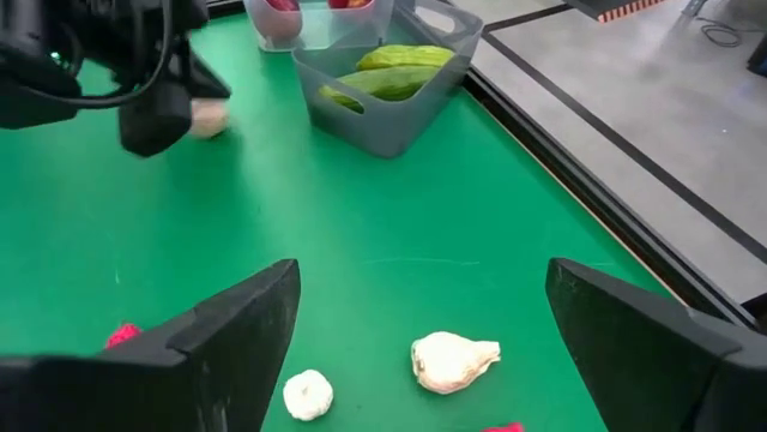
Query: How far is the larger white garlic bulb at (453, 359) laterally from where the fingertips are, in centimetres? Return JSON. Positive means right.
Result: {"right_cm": 3.8}
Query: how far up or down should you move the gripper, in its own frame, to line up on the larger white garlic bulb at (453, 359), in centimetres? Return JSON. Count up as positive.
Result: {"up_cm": -13.1}
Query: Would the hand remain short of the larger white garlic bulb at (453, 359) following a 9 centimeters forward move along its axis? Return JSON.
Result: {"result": true}
